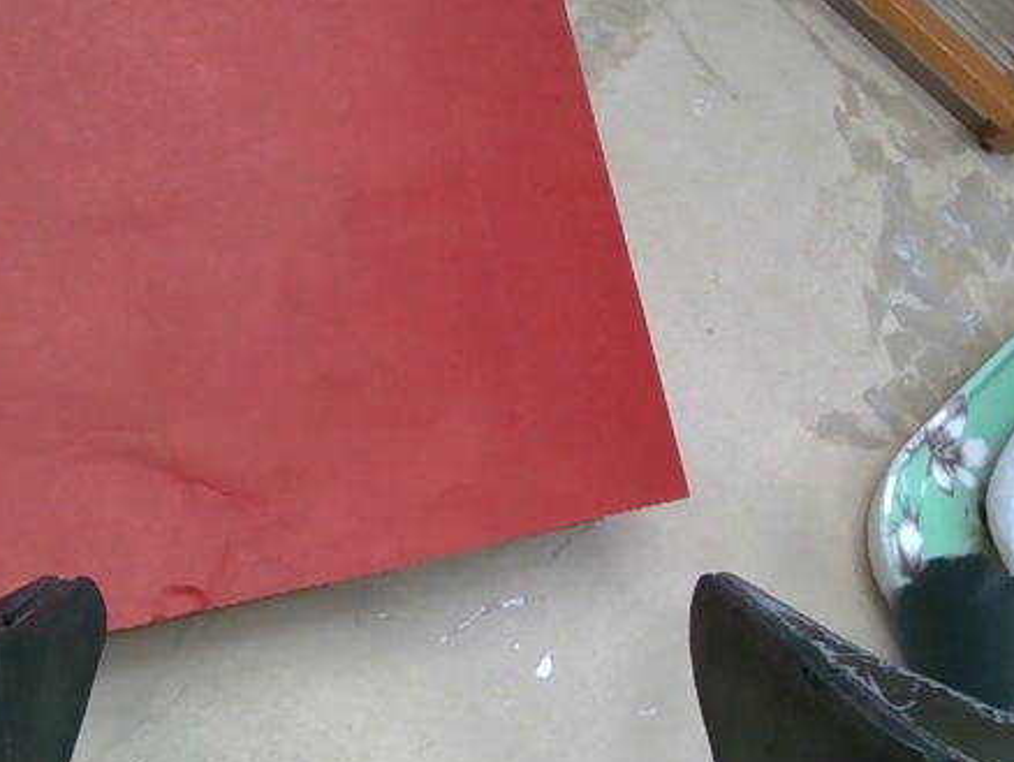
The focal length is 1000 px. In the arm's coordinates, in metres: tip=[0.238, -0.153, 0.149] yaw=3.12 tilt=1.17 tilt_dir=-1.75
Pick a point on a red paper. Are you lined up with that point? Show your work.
Red paper: pixel (142, 283)
Where the gripper would land if lowered straight down: (232, 660)
Error right in the picture ≈ -0.035 m
Error up in the picture ≈ 0.086 m
Picture right, in the arm's axes = (cos(yaw), sin(yaw)) = (cos(3.12), sin(3.12)) = (-1.000, 0.022)
Picture up, in the arm's axes = (-sin(yaw), cos(yaw)) = (-0.022, -1.000)
Move = error right * picture right + error up * picture up = -0.035 * (-1.000, 0.022) + 0.086 * (-0.022, -1.000) = (0.033, -0.087) m
Goal = tip + move = (0.238, -0.153) + (0.033, -0.087) = (0.271, -0.240) m
Length of the move = sqrt(0.033^2 + (-0.087)^2) = 0.093 m
Lined up (within 0.02 m)? 0.093 >= 0.02, so no
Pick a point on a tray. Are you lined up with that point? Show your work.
Tray: pixel (927, 515)
Where the gripper would land if lowered straight down: (232, 660)
Error right in the picture ≈ 0.249 m
Error up in the picture ≈ 0.059 m
Picture right, in the arm's axes = (cos(yaw), sin(yaw)) = (cos(3.12), sin(3.12)) = (-1.000, 0.022)
Picture up, in the arm's axes = (-sin(yaw), cos(yaw)) = (-0.022, -1.000)
Move = error right * picture right + error up * picture up = 0.249 * (-1.000, 0.022) + 0.059 * (-0.022, -1.000) = (-0.250, -0.054) m
Goal = tip + move = (0.238, -0.153) + (-0.250, -0.054) = (-0.012, -0.207) m
Length of the move = sqrt((-0.250)^2 + (-0.054)^2) = 0.256 m
Lined up (within 0.02 m)? 0.256 >= 0.02, so no
